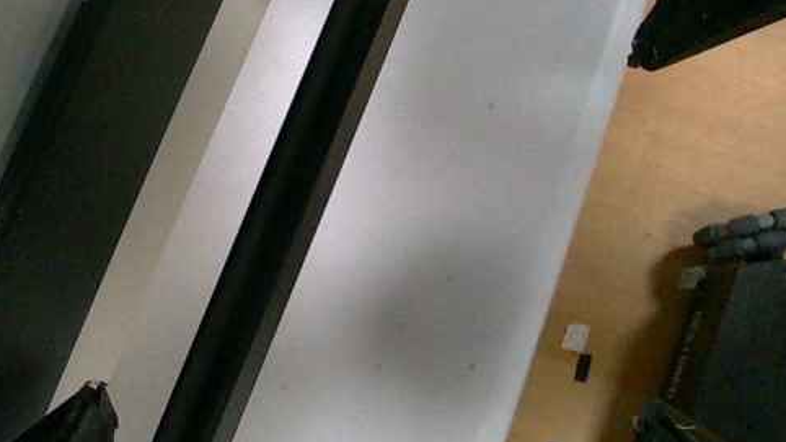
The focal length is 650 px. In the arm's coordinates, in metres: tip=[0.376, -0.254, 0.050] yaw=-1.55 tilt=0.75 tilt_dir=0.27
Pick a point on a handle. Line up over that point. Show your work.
Handle: at (255, 265)
Spot straight below the gripper: (406, 389)
Offset right in the picture ≈ -0.013 m
Offset up in the picture ≈ 0.017 m
Picture right, in the arm's axes = (cos(yaw), sin(yaw)) = (cos(-1.55), sin(-1.55)) = (0.021, -1.000)
Picture up, in the arm's axes = (-sin(yaw), cos(yaw)) = (1.000, 0.021)
Move = offset right × picture right + offset up × picture up = -0.013 × (0.021, -1.000) + 0.017 × (1.000, 0.021) = (0.017, 0.013) m
Target = tip + move = (0.376, -0.254) + (0.017, 0.013) = (0.393, -0.241) m
Length of the move = √(0.017² + 0.013²) = 0.021 m
Already lined up (within 0.02 m)? 0.021 ≥ 0.02, so no
